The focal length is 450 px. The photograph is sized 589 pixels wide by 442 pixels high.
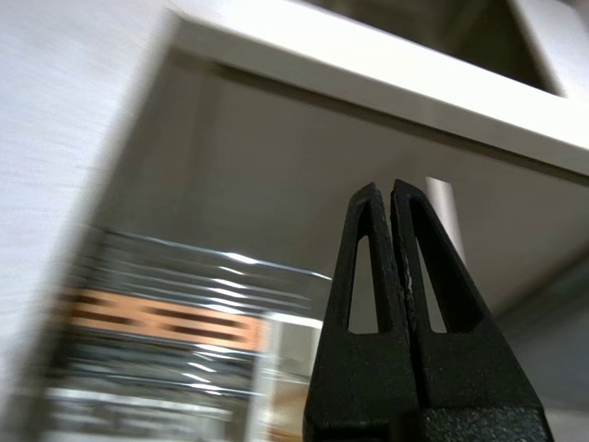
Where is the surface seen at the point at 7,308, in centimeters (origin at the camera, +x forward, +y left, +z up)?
(22.8, 13.5, -4.1)

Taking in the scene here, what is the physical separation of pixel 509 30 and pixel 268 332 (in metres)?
0.635

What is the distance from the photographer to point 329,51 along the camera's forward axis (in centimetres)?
44.9

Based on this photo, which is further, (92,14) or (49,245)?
(92,14)

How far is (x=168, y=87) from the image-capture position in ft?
1.713

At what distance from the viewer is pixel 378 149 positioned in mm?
591

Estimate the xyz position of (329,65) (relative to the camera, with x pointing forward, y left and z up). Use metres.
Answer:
(0.443, -0.035, 0.153)

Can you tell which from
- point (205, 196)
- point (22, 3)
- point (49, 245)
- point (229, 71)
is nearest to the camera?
point (49, 245)

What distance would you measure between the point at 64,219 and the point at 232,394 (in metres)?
0.353

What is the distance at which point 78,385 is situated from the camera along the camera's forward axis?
1.713 feet

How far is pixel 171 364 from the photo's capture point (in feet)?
1.771

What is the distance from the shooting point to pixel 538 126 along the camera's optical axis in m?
0.511

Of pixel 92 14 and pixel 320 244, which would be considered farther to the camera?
pixel 320 244

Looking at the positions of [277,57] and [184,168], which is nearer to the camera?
[277,57]

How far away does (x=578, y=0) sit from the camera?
0.792 meters

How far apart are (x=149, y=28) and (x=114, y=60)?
0.052m

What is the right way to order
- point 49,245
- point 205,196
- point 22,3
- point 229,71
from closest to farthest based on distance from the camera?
point 49,245
point 22,3
point 229,71
point 205,196

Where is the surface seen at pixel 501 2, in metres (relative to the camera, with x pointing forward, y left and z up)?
(0.775, -0.375, 0.397)

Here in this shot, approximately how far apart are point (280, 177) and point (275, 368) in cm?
25.6

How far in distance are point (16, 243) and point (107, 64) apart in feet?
0.499

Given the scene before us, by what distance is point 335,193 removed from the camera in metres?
0.666

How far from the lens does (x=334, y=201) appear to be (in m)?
0.681

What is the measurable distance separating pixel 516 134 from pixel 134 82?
41.1 centimetres
